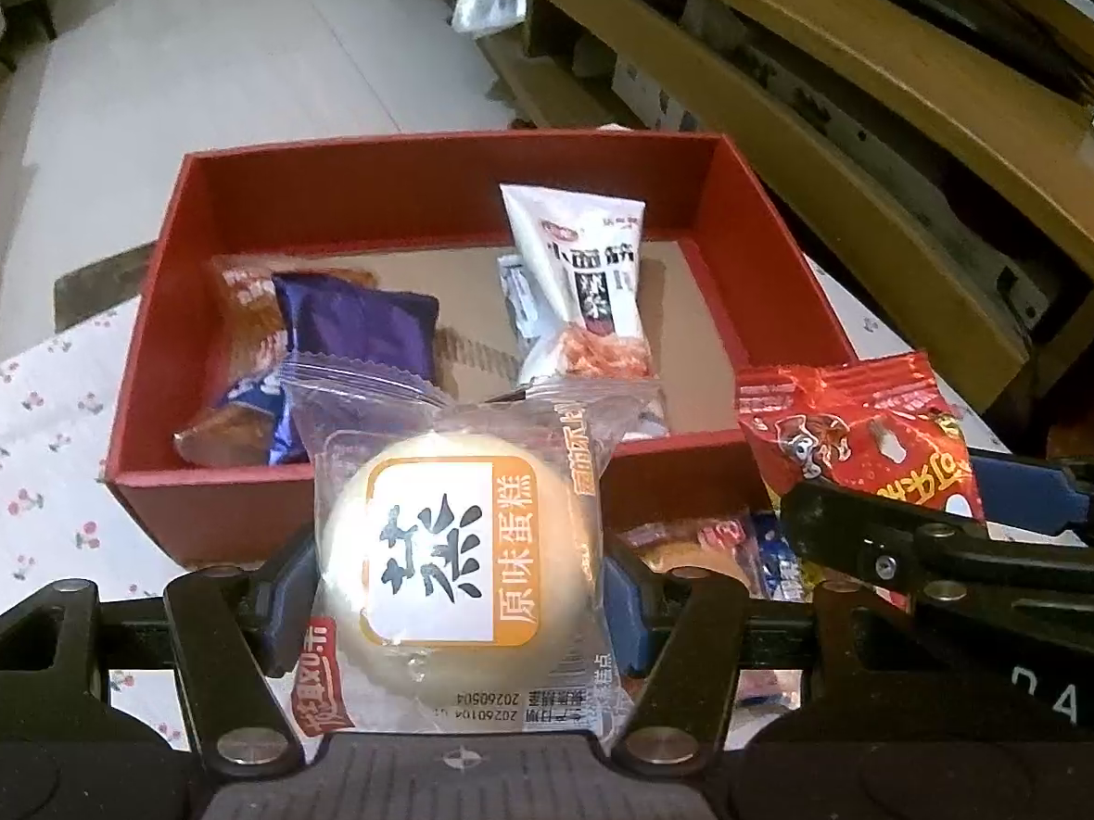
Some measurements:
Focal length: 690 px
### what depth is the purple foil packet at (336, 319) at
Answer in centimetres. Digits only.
27.5

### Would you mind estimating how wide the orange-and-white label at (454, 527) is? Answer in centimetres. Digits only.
3.0

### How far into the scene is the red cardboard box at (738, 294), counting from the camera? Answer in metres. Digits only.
0.334

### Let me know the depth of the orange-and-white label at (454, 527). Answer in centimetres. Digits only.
12.0

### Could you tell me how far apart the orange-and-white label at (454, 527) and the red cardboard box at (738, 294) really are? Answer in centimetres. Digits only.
26.7

